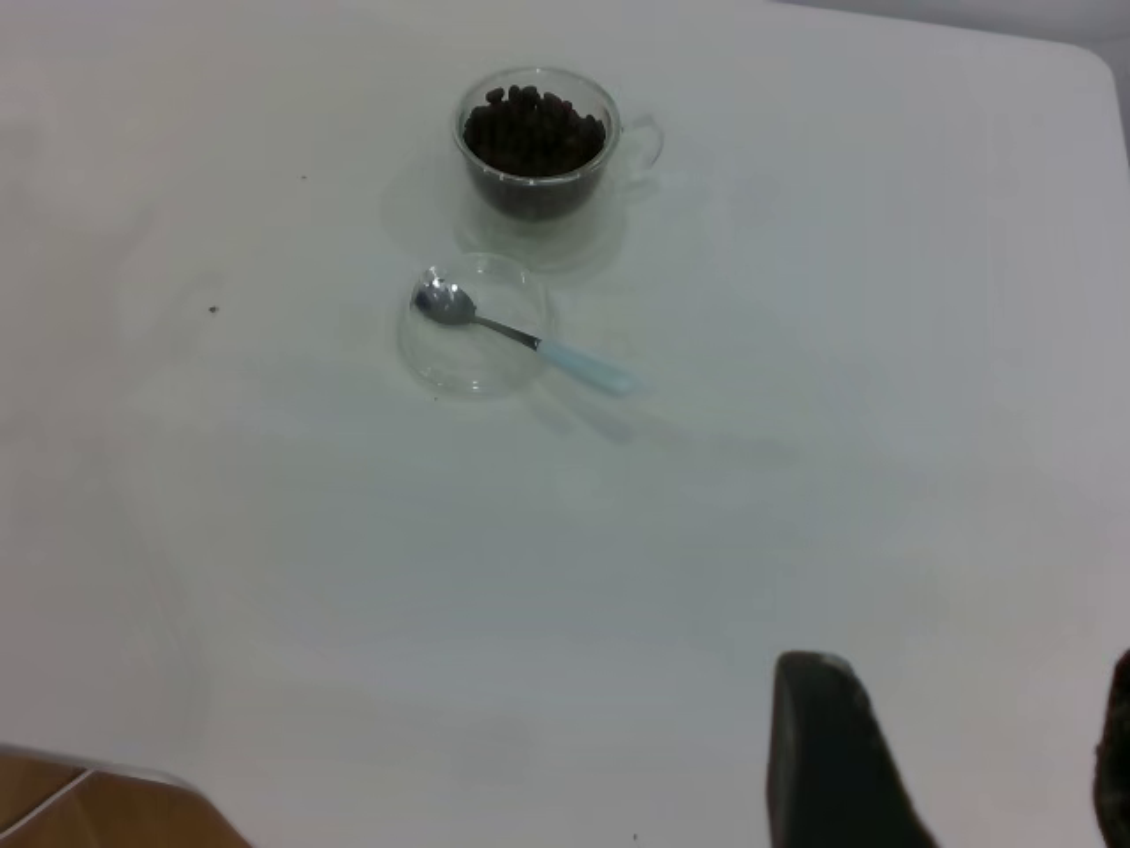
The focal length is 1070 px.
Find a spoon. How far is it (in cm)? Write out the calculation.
Position in the image: (436, 299)
Edges: (416, 288), (626, 393)
Apparent size = √((626 − 416)² + (393 − 288)²) = 235 px
True size ≈ 12.9 cm
Depth = focal length × true size ÷ apparent size = 1070 × 12.9 ÷ 235 = 58.7 cm
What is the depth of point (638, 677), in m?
0.48
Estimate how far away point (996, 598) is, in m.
0.50
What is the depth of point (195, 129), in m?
0.65
